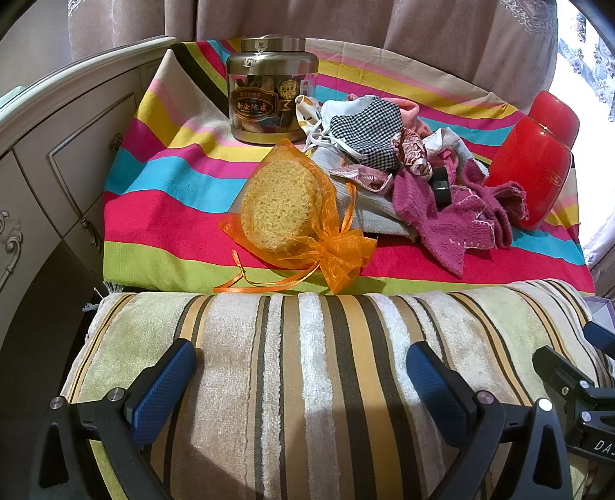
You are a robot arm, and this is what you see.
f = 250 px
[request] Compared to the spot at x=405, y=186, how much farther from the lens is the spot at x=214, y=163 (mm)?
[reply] 79 millimeters
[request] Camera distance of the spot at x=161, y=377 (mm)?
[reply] 73 millimeters
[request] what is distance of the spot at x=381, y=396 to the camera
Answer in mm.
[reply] 93 millimeters
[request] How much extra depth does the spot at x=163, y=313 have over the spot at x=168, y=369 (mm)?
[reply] 45 millimeters
